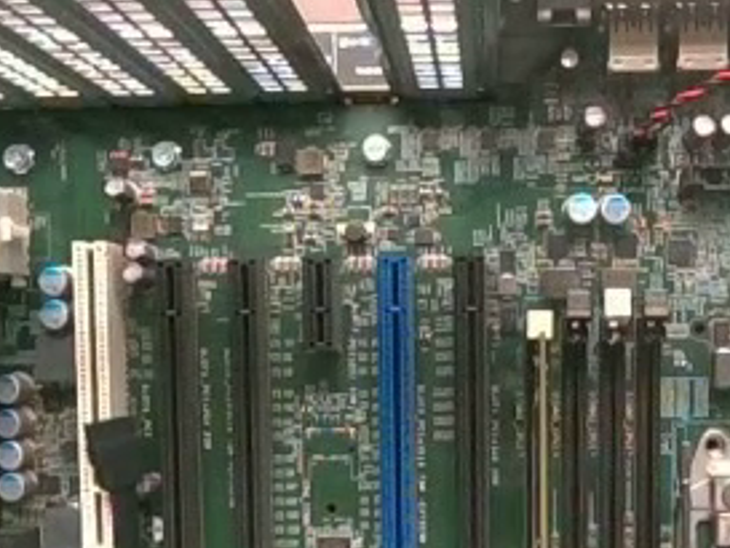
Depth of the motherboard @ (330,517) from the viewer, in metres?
approx. 0.295 metres
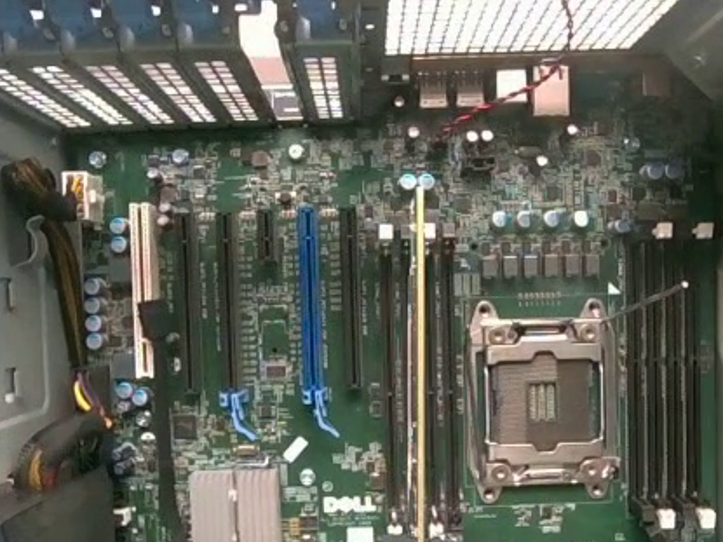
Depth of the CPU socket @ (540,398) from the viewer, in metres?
approx. 0.344 metres
